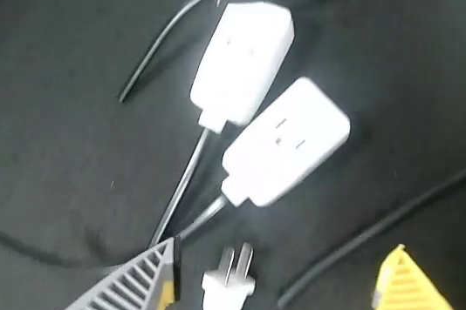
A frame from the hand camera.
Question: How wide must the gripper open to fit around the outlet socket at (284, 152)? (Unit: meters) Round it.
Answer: Maybe 0.03 m.

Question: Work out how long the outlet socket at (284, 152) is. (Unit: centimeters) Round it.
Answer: Somewhere around 6 cm.

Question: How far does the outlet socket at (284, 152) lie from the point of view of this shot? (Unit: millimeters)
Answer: Estimated at 163 mm.

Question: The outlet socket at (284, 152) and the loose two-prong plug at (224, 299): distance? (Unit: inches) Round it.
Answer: About 3 in, straight-line.

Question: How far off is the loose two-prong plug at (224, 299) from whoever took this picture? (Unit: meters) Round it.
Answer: 0.17 m from the camera.

